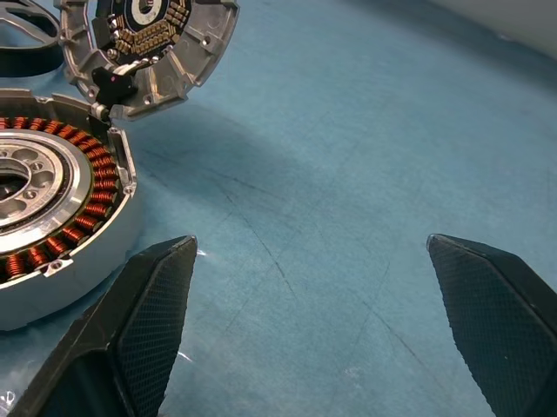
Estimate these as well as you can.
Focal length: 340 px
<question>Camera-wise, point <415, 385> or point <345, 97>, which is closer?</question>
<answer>point <415, 385></answer>
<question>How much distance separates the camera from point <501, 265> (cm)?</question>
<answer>~7.3 cm</answer>
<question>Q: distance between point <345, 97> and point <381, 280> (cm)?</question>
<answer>~14.7 cm</answer>
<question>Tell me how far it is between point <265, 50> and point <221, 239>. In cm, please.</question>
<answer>~18.1 cm</answer>
